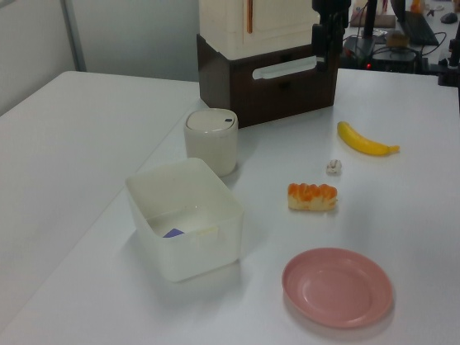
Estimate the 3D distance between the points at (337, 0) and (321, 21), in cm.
4.8
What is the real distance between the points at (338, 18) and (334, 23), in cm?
2.6
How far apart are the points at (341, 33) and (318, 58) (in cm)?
10.0
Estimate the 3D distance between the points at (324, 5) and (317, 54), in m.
0.089
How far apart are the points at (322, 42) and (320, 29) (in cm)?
2.5
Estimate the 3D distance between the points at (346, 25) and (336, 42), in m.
0.038
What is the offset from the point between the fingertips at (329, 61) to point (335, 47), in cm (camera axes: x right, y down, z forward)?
2.0, -3.6, 2.1
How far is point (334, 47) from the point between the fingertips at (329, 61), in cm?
4.6
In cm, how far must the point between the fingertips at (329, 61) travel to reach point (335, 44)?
4.8
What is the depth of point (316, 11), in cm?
97.4
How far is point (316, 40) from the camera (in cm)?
97.0
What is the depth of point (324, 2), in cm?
95.3
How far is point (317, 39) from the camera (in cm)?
96.9
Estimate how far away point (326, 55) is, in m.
1.000
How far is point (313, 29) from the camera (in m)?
0.963
